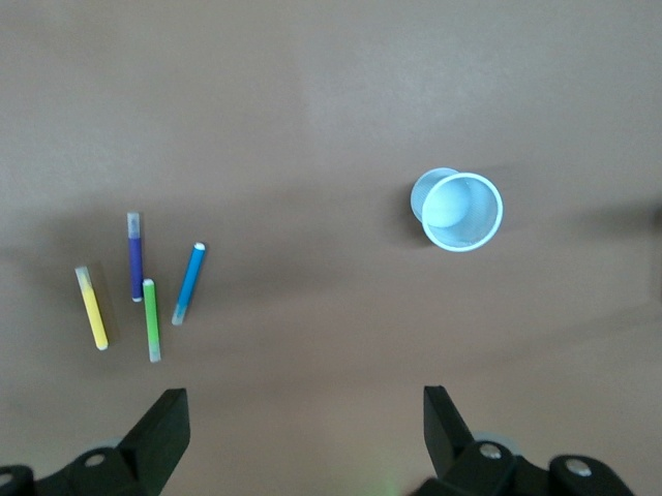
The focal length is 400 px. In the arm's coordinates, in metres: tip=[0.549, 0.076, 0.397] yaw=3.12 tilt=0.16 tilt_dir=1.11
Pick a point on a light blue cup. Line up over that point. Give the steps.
Light blue cup: at (458, 206)
Where the gripper would land: (342, 218)
Gap right in the picture ≈ 0.157 m
Gap up in the picture ≈ 0.017 m
Picture right, in the arm's axes = (cos(yaw), sin(yaw)) = (cos(3.12), sin(3.12)) = (-1.000, 0.022)
Picture up, in the arm's axes = (-sin(yaw), cos(yaw)) = (-0.022, -1.000)
Move = gap right × picture right + gap up × picture up = 0.157 × (-1.000, 0.022) + 0.017 × (-0.022, -1.000) = (-0.157, -0.014) m
Target = tip + move = (0.549, 0.076) + (-0.157, -0.014) = (0.392, 0.062) m
Distance to move = √((-0.157)² + (-0.014)²) = 0.158 m
Already lined up (within 0.02 m)? 0.158 ≥ 0.02, so no
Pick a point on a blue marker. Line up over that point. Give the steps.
Blue marker: at (199, 248)
Where the gripper would land: (342, 218)
Gap right in the picture ≈ -0.201 m
Gap up in the picture ≈ -0.041 m
Picture right, in the arm's axes = (cos(yaw), sin(yaw)) = (cos(3.12), sin(3.12)) = (-1.000, 0.022)
Picture up, in the arm's axes = (-sin(yaw), cos(yaw)) = (-0.022, -1.000)
Move = gap right × picture right + gap up × picture up = -0.201 × (-1.000, 0.022) + (-0.041) × (-0.022, -1.000) = (0.202, 0.037) m
Target = tip + move = (0.549, 0.076) + (0.202, 0.037) = (0.751, 0.113) m
Distance to move = √(0.202² + 0.037²) = 0.205 m
Already lined up (within 0.02 m)? 0.205 ≥ 0.02, so no
